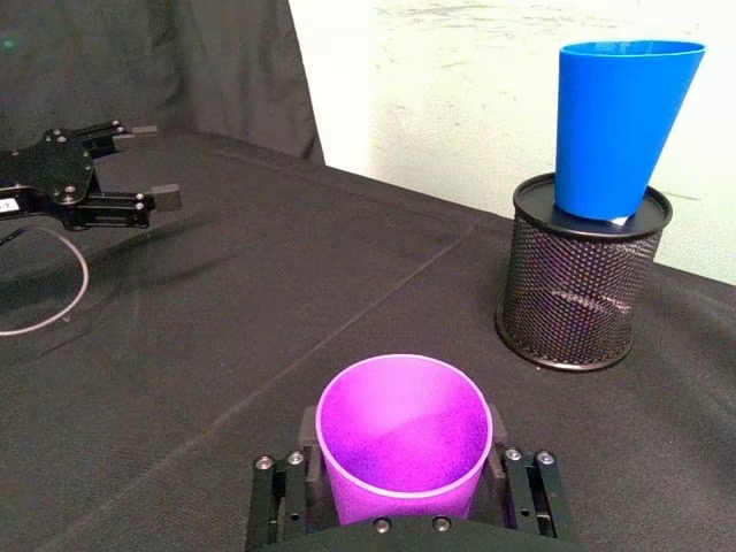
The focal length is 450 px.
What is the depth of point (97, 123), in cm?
71.2
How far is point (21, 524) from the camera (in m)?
0.222
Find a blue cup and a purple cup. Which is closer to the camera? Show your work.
Blue cup: pixel (622, 89), depth ≈ 20.1 cm
Purple cup: pixel (405, 426), depth ≈ 16.8 cm
Compare the depths: 16.8 < 20.1
Closer: purple cup
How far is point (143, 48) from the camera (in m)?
0.714
